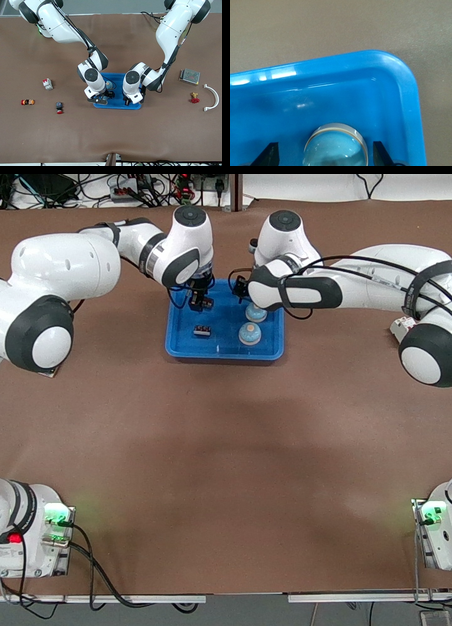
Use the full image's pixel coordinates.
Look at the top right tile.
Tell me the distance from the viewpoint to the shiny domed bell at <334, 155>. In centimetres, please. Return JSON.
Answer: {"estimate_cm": 13.2}
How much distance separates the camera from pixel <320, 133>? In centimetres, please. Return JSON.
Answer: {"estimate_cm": 15.0}
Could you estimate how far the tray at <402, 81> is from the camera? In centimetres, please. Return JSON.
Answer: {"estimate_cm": 12.7}
